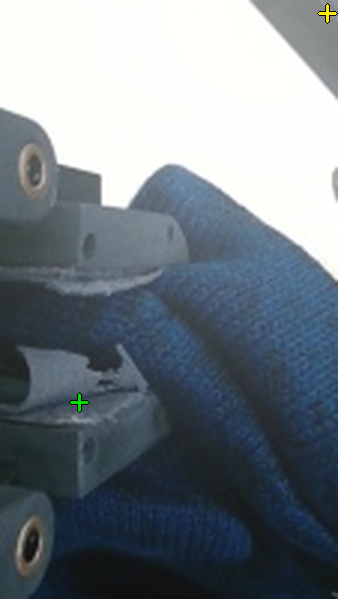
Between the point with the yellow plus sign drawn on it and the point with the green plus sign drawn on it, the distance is 126.4 cm.
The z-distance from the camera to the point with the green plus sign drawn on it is 9.0 cm.
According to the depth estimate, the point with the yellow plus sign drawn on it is 118.6 cm from the camera.
